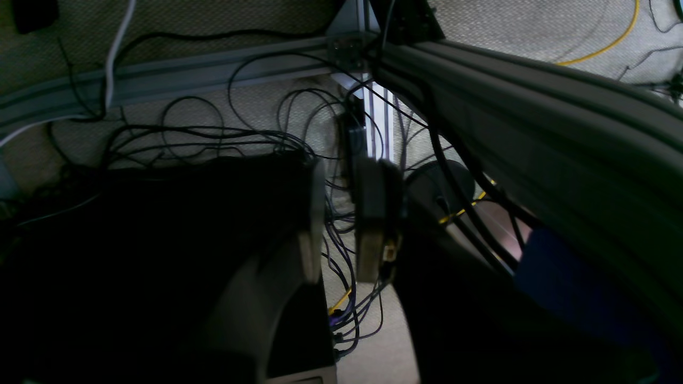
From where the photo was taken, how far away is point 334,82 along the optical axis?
56.4cm

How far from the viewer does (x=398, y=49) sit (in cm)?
31.4

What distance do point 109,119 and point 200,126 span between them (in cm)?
15.8

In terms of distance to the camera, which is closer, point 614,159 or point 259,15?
point 614,159

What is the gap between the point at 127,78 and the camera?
1.611 ft

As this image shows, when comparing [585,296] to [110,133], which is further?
[110,133]

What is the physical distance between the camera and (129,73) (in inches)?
19.29

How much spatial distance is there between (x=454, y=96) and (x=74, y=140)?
0.68 metres

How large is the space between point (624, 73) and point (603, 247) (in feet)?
2.86

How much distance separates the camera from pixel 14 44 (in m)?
0.46

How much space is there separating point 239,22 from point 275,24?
5.8 cm

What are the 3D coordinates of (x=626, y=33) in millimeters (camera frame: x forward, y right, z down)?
(650, 641, -372)

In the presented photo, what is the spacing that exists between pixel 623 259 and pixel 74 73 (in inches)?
28.68

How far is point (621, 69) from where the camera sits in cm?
69.4

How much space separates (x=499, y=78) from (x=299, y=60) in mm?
386

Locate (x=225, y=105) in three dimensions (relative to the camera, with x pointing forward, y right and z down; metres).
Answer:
(0.555, -0.233, -0.172)

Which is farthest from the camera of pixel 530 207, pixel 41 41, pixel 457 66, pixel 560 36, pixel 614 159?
pixel 560 36

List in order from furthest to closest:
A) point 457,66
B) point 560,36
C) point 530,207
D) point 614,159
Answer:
point 560,36 > point 457,66 > point 530,207 > point 614,159

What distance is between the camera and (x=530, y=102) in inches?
6.24

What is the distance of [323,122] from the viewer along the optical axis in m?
0.60

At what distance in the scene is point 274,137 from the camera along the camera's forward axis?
1.975 feet

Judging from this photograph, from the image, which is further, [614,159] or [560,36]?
[560,36]

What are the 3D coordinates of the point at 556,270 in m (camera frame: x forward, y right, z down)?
(0.147, 0.107, 0.038)
